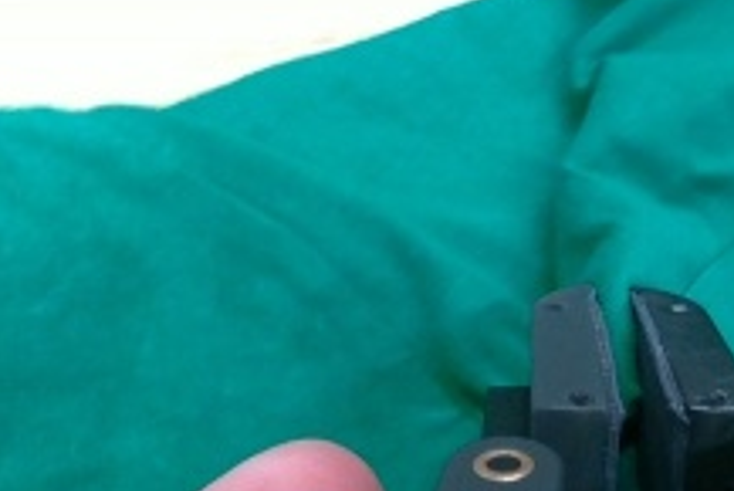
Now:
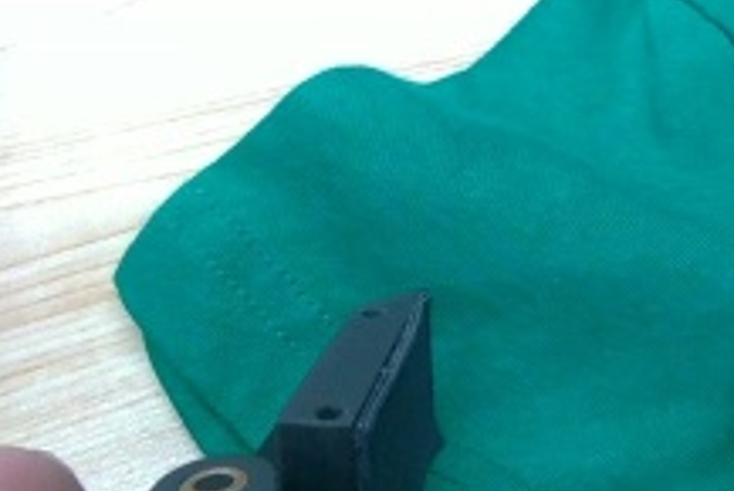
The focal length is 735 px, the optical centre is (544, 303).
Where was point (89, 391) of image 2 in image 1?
out of view
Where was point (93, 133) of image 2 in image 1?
out of view
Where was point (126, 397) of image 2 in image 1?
out of view
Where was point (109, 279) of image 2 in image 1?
out of view
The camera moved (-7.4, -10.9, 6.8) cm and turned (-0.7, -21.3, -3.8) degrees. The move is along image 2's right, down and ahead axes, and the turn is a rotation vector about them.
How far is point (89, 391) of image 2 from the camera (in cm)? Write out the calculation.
Match in image 1: out of view, so can't triangulate
Depth by eye: about 11.2 cm
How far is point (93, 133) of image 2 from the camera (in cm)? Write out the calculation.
Match in image 1: out of view, so can't triangulate
Depth by eye: about 14.0 cm
